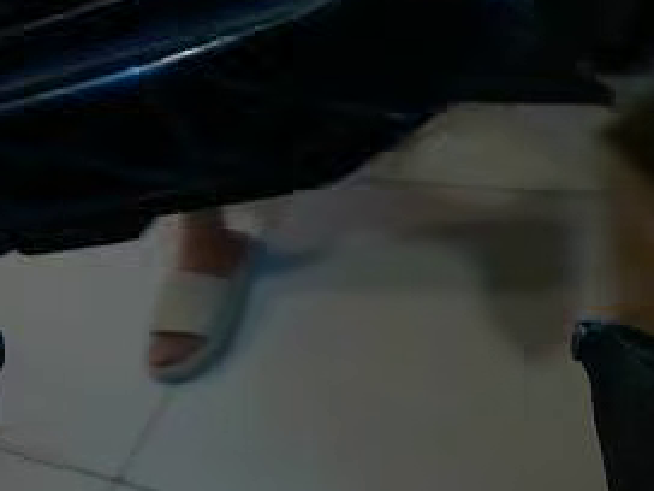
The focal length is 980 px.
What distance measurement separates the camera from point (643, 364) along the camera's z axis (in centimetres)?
10.2

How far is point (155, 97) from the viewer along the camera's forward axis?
108 millimetres

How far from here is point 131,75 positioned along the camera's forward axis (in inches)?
4.25

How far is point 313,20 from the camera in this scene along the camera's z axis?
3.89 inches

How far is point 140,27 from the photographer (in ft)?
0.362

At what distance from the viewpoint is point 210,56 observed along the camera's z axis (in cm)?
10.2

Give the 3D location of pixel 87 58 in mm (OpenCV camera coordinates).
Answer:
(-29, -22, 114)

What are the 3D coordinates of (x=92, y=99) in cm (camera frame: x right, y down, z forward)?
(-2.8, -1.7, 11.2)

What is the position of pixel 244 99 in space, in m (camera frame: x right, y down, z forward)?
(-0.009, -0.016, 0.105)

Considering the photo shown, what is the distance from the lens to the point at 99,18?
0.370 feet

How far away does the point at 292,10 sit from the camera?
99 mm

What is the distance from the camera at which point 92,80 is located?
0.368 ft
